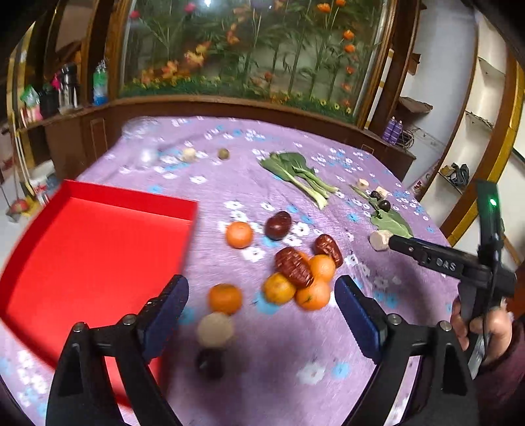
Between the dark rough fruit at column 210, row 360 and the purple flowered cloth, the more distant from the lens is the purple flowered cloth.
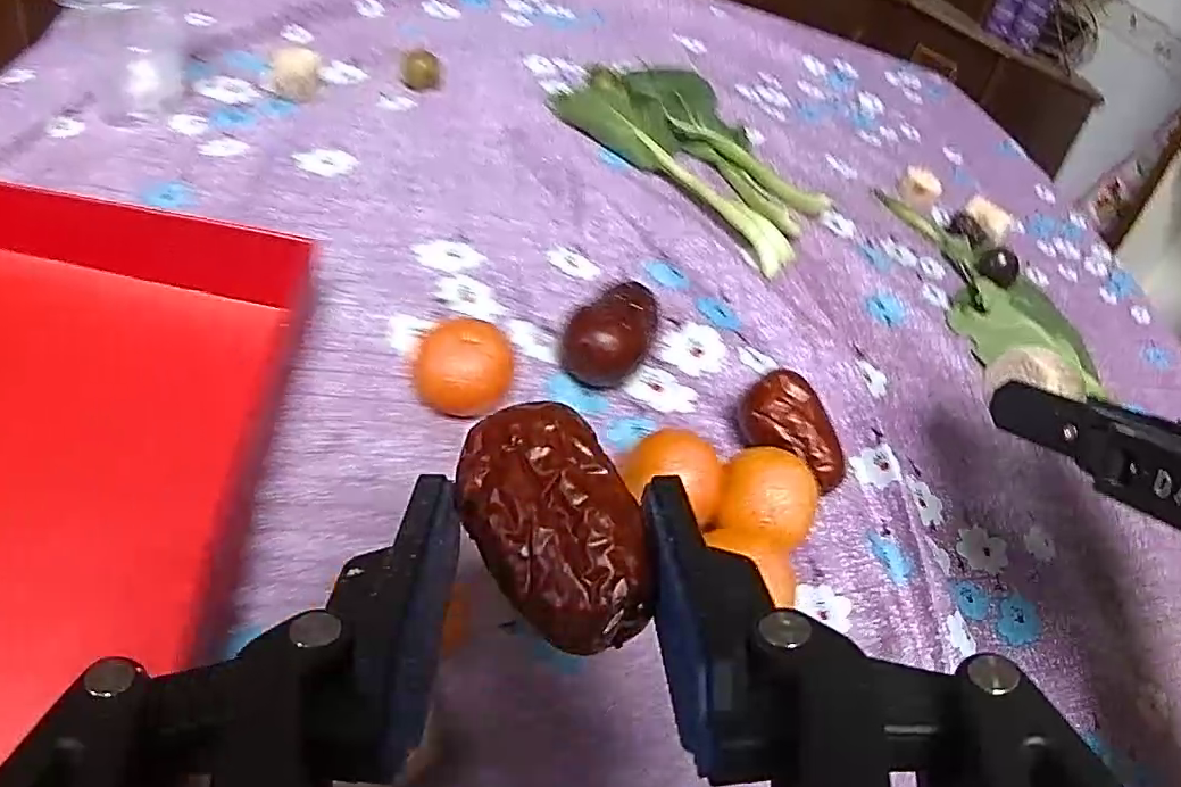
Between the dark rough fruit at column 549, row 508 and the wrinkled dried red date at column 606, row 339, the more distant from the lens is the wrinkled dried red date.
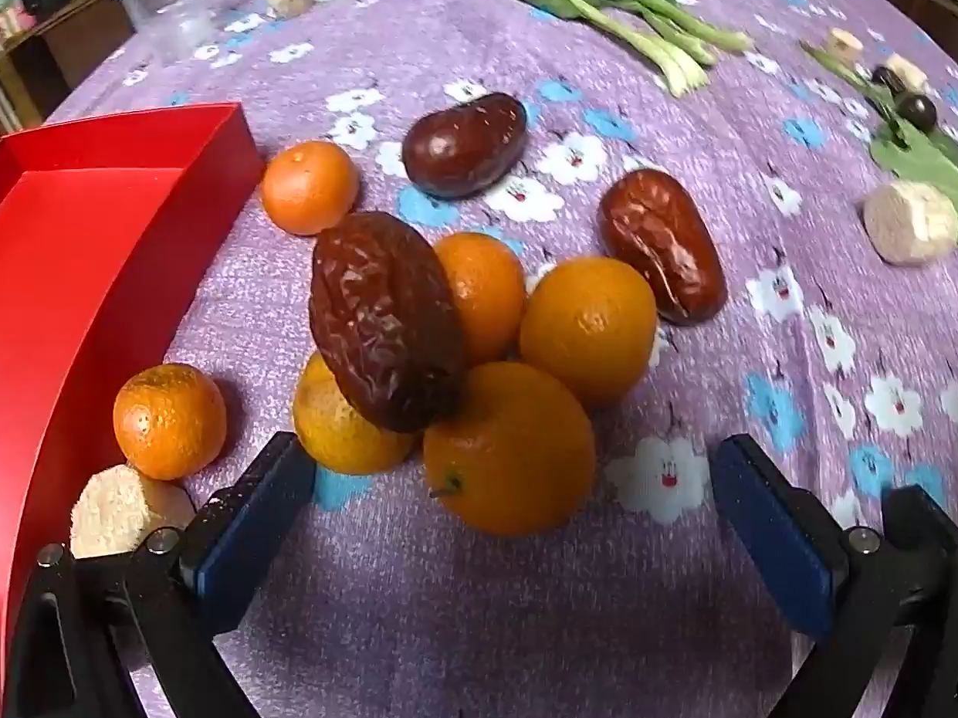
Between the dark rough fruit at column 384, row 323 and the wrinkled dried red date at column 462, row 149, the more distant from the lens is the wrinkled dried red date.
